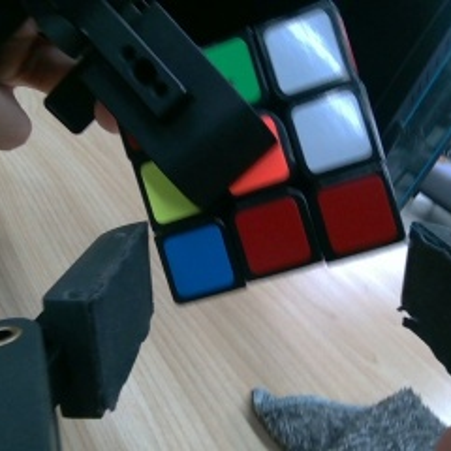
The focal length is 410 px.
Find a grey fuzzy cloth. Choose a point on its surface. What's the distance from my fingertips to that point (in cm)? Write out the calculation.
Where the fingertips would meet: pixel (277, 256), depth: about 11.2 cm
Grey fuzzy cloth: pixel (311, 423), depth: about 19.0 cm
Forward = object depth - fingertip depth = 19.0 - 11.2 = 7.8 cm
Right of the fingertips: about 2.2 cm
Down from the fingertips: about 8.4 cm
Distance = sqrt(forward^2 + right^2 + down^2) = sqrt(7.8^2 + 2.2^2 + 8.4^2) = 11.7 cm
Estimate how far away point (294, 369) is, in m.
0.242
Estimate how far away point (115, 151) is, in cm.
38.2
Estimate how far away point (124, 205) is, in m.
0.311
